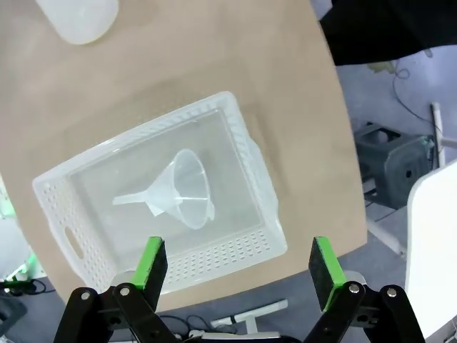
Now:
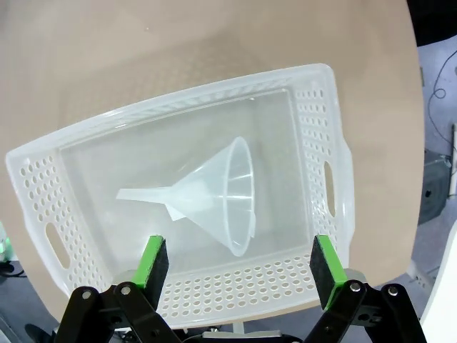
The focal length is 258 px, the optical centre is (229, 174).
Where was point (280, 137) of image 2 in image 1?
[221, 144]
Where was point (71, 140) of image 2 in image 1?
[76, 167]
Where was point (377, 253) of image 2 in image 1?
[327, 226]
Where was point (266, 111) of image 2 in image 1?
[207, 127]
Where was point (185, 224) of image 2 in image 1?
[164, 217]
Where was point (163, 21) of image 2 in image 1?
[127, 75]
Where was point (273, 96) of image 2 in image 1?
[210, 116]
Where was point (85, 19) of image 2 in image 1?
[73, 79]
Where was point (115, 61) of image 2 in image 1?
[99, 108]
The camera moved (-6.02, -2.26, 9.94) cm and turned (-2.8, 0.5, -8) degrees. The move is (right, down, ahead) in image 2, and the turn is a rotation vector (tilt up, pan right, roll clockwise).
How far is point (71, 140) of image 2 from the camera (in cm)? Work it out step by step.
Same point in image 1: (76, 167)
Lens distortion: too large to triangulate
Depth ≈ 23.9 cm
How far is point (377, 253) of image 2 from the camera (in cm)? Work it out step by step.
Same point in image 1: (327, 226)
Lens distortion: too large to triangulate
Depth ≈ 30.9 cm
